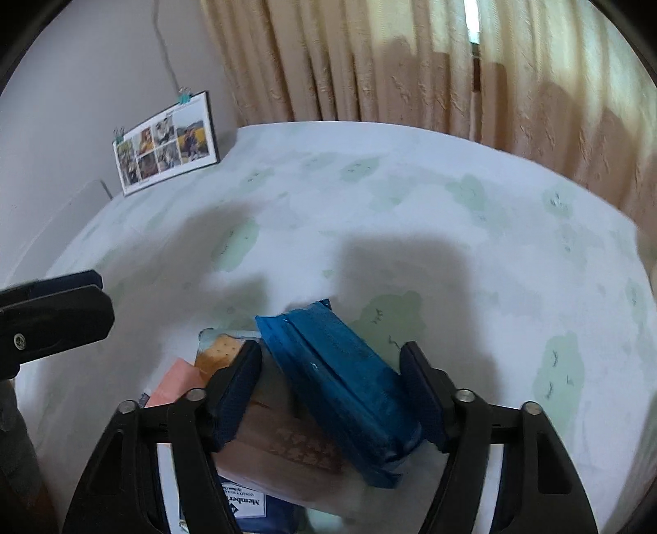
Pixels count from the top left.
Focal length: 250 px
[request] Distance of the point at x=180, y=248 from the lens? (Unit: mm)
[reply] Somewhere near 228 millimeters.
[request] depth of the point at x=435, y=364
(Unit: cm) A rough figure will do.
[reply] About 12 centimeters from the camera.
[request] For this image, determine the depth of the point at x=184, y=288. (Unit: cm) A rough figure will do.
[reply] Estimated at 19 centimeters.
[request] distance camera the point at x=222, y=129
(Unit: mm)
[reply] 1021 millimeters from the camera.
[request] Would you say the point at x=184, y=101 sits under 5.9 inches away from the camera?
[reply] no
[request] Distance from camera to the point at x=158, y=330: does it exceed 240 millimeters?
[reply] no
